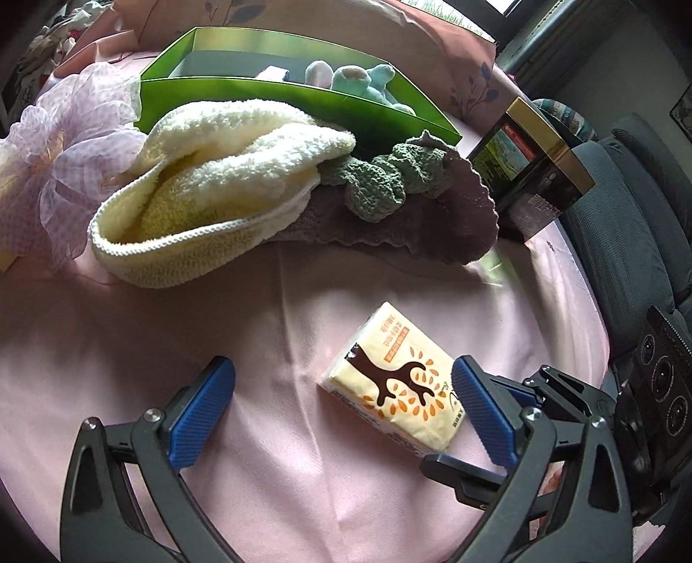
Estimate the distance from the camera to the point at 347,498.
~9.9 cm
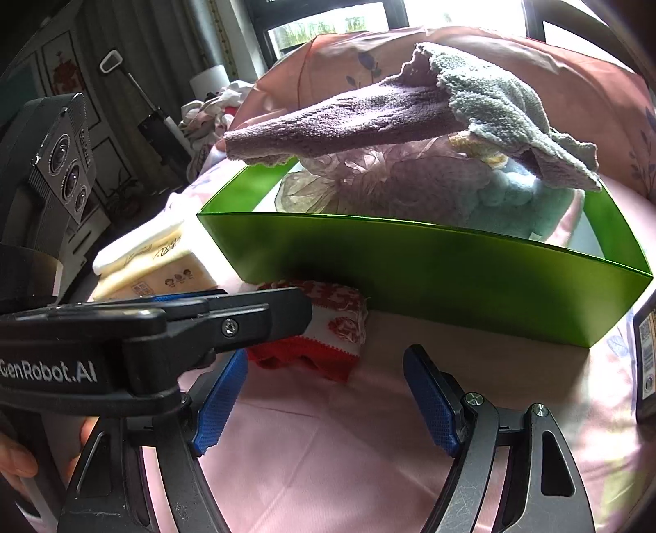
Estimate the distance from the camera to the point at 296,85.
~41.3 cm
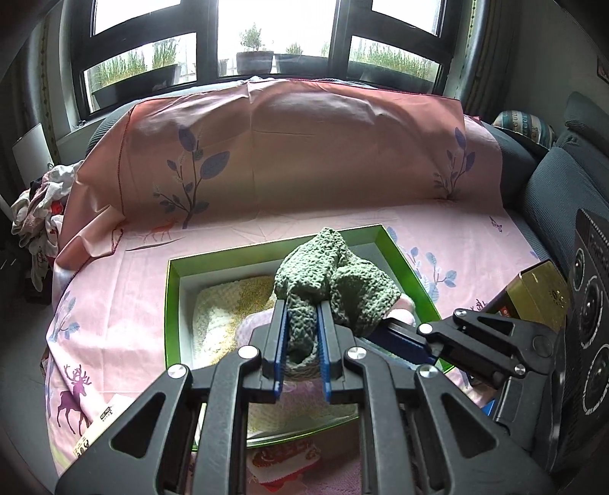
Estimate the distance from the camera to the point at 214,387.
~5.9 cm
